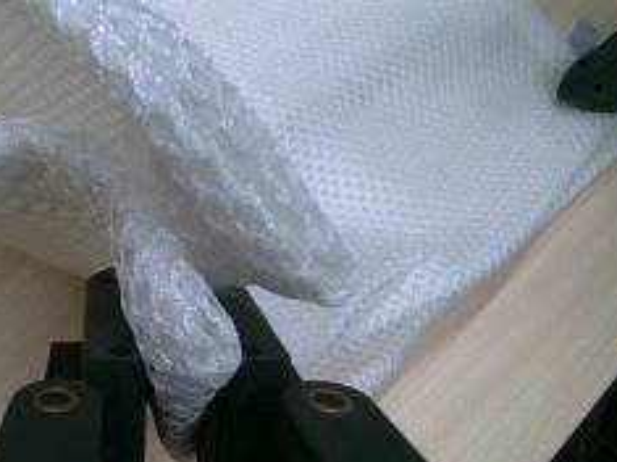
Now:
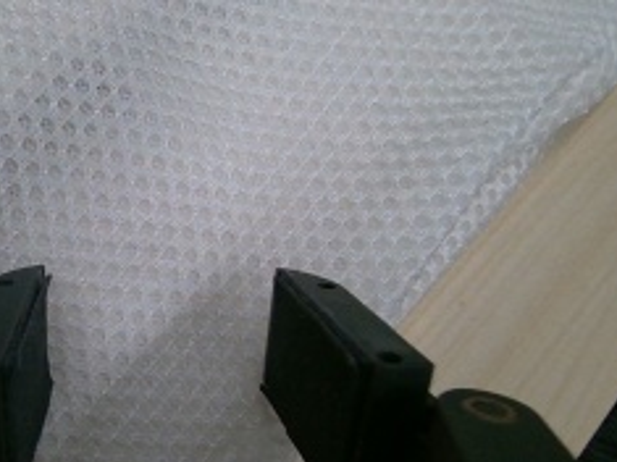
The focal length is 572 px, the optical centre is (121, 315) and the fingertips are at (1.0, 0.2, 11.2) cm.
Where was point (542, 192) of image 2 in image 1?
[420, 370]
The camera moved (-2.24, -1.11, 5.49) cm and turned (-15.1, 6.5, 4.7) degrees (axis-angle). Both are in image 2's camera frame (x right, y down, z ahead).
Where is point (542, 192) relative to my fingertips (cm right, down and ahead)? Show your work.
Match in image 1: (420, 370)
Lens distortion: small
Corrected for the turn = (420, 370) rotated by (15.1, -6.5, -4.7) degrees = (342, 198)
Disparity in x = 342 − 542 = -200 px
Pixels from centre = 342 − 121 = 221 px
Depth = (focal length × move right − pixels from centre × move ahead) / disparity = (572 × (-2.24) − 221 × 5.49) / (-200) = (-1281.28 − 1213.29) / (-200) = -2494.57 / (-200) = 12.5 cm
Right of the camera = (x − centre x) × depth / focal length = (542 − 121) × 12.5 / 572 = 9.2 cm
Down from the camera = (y − centre y) × depth / focal length = (192 − 315) × 12.5 / 572 = -2.7 cm
Offset = (right, down, depth) − fingertips = (9.2, -2.7, 12.5) − (1.0, 0.2, 11.2) = (8.2, -2.9, 1.3) cm
Between the fingers? no
